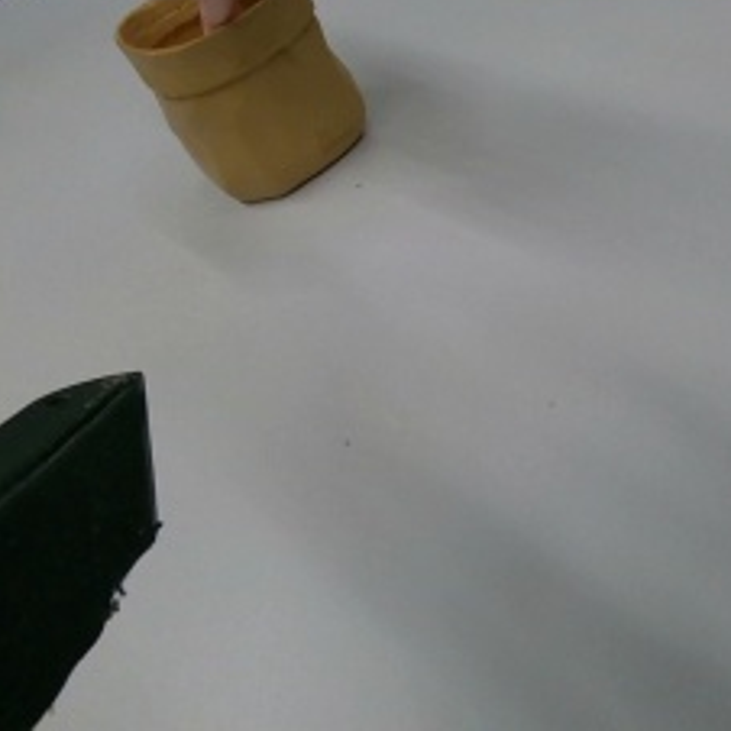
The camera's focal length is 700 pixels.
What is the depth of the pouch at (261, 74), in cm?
28.6
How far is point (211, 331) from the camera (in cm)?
27.2
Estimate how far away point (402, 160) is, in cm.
30.9
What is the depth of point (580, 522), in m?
0.192
